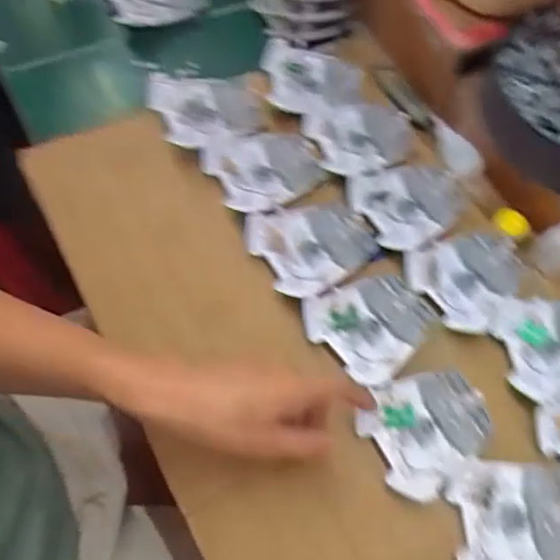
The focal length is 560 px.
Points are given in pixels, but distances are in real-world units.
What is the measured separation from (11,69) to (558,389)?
0.668 m

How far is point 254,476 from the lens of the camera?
0.449 meters

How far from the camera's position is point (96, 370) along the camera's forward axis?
0.406 m

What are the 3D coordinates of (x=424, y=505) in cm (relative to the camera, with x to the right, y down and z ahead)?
(11.7, 18.2, 43.2)

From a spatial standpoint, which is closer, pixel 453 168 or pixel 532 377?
pixel 532 377

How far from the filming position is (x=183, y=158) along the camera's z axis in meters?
0.600

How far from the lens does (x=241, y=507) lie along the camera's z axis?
0.442 meters

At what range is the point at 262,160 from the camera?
1.989ft

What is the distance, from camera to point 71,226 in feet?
1.937

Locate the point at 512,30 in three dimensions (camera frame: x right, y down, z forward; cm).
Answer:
(24.2, -25.8, 59.2)

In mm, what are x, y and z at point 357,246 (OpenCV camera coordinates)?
(77, -33, 554)

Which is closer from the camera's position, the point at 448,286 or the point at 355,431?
the point at 355,431

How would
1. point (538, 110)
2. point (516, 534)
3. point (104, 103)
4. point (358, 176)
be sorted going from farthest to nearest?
1. point (104, 103)
2. point (358, 176)
3. point (538, 110)
4. point (516, 534)

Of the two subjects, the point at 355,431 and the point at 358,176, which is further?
the point at 358,176

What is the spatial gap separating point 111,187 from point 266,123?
175 mm

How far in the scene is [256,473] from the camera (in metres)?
0.450

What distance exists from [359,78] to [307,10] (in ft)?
0.355

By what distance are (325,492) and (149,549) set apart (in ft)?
0.858

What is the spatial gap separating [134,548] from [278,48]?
572 mm

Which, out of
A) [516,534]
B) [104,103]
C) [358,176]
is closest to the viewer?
[516,534]

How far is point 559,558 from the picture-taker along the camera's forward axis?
40.9cm

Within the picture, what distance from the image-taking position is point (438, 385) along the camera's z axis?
1.570 feet

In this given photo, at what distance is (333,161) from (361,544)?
0.370 metres
